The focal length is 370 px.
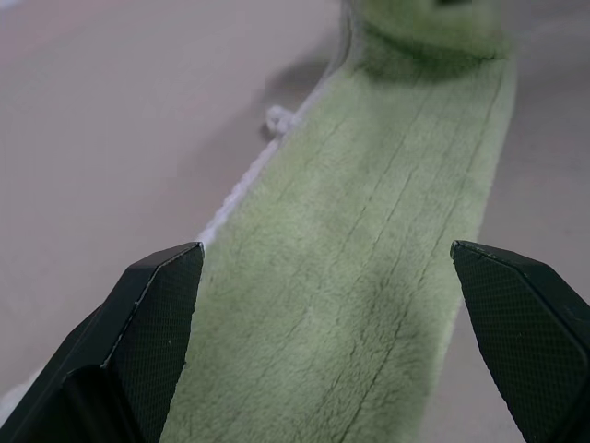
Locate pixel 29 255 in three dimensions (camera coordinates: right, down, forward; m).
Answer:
(-0.148, 0.018, 0.201)

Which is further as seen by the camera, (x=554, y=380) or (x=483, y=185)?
(x=483, y=185)

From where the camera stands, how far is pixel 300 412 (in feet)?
0.338

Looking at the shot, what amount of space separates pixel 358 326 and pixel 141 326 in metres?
0.072

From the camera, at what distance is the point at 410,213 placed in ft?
0.491

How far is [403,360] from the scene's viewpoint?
4.30 inches

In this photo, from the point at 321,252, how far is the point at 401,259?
30 mm

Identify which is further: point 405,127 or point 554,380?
point 405,127

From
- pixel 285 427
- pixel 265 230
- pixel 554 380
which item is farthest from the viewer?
pixel 265 230

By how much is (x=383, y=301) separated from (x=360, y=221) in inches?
1.41

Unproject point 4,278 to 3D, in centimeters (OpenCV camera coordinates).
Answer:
(-15.6, 3.0, 19.3)

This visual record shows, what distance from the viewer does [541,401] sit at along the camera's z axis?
0.066 meters

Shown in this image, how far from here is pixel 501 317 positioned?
0.080m

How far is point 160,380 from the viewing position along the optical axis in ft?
0.235

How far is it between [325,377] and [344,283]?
33 mm

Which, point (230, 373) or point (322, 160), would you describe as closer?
point (230, 373)

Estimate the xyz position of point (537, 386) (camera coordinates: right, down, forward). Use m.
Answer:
(0.046, 0.031, 0.067)

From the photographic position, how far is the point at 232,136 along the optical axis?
242mm

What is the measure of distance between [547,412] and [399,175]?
115 mm

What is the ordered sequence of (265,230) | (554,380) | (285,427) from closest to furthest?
(554,380), (285,427), (265,230)

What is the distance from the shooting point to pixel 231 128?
24.9cm

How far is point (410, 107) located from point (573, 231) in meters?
0.100

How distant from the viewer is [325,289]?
127 millimetres
